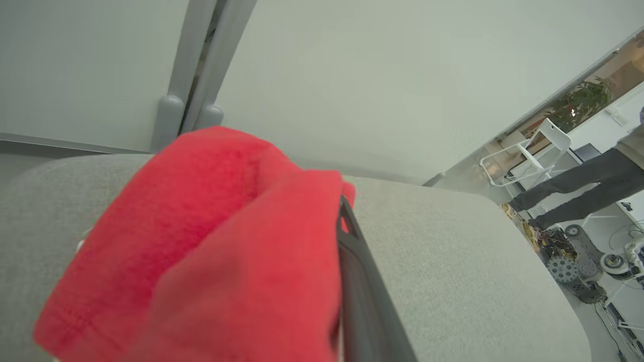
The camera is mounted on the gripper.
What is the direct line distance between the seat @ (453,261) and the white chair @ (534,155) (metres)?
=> Around 2.762 m.
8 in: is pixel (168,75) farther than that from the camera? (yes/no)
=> Yes.
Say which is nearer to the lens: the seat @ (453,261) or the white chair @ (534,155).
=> The seat.
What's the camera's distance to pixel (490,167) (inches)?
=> Around 105.9 in.
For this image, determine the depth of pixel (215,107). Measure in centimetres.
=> Around 46.9 cm.
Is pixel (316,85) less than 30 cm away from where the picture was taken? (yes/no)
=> No.
